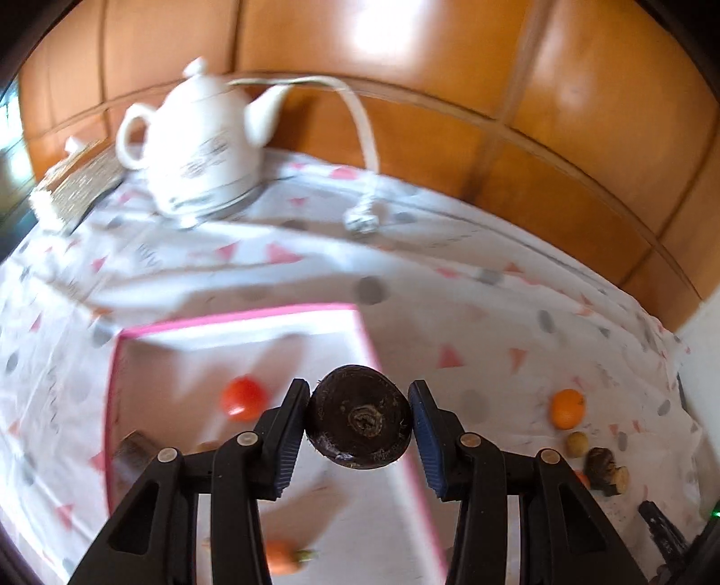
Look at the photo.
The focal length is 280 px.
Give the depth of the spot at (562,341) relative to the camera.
about 0.265 m

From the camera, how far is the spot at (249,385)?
about 0.152 m

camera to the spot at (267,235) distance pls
about 0.246 m

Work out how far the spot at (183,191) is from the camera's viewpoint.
about 0.234 m

